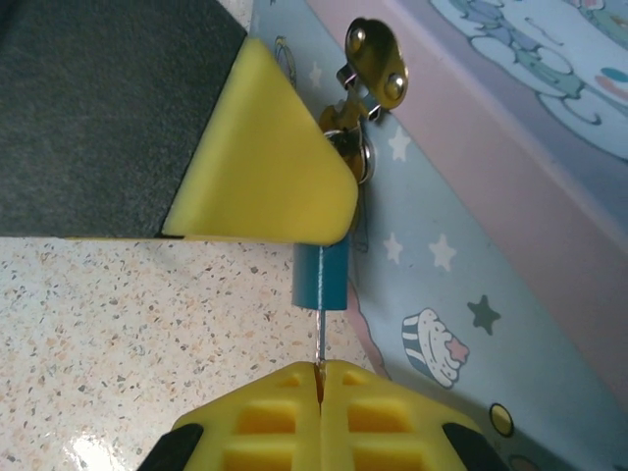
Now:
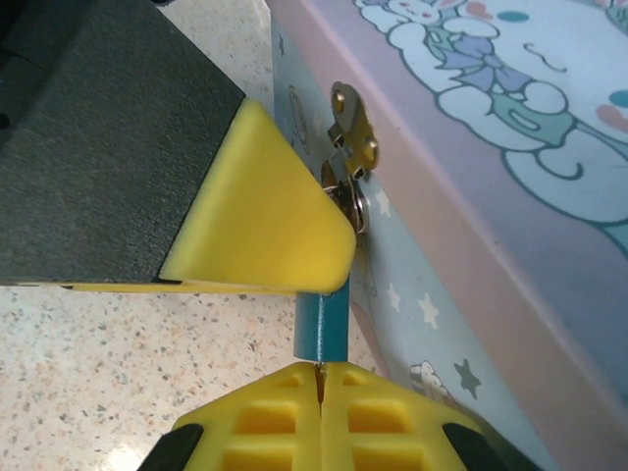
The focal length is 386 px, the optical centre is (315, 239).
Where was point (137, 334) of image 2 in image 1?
[151, 307]
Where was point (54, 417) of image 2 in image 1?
[72, 389]
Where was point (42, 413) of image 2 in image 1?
[59, 386]
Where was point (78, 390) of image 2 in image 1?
[95, 362]
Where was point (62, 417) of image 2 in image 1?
[81, 388]
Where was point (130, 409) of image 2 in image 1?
[150, 378]
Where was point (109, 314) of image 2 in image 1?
[119, 289]
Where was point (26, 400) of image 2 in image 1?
[41, 374]
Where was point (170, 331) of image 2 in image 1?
[184, 304]
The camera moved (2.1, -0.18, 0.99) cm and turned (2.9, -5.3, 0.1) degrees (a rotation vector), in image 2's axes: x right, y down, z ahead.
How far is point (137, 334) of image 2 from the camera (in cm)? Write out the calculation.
Same point in image 1: (151, 307)
Lens distortion: small
Without the rotation = (151, 307) rotated by (-2.9, 5.3, -0.1) degrees = (190, 325)
Disparity in x = 190 - 137 = 53 px
Pixels from centre = 190 - 315 = -125 px
Depth = (focal length * move right - pixels from centre * move ahead) / disparity = (386 * 2.1 - (-125) * 0.99) / 53 = (810.6 - (-123.75)) / 53 = 934.35 / 53 = 17.6 cm
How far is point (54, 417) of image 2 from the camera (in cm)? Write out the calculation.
Same point in image 1: (72, 389)
Lens distortion: small
Without the rotation = (72, 389) rotated by (-2.9, 5.3, -0.1) degrees = (115, 404)
Disparity in x = 115 - 54 = 61 px
Pixels from centre = 115 - 315 = -200 px
Depth = (focal length * move right - pixels from centre * move ahead) / disparity = (386 * 2.1 - (-200) * 0.99) / 61 = (810.6 - (-198)) / 61 = 1008.6 / 61 = 16.5 cm
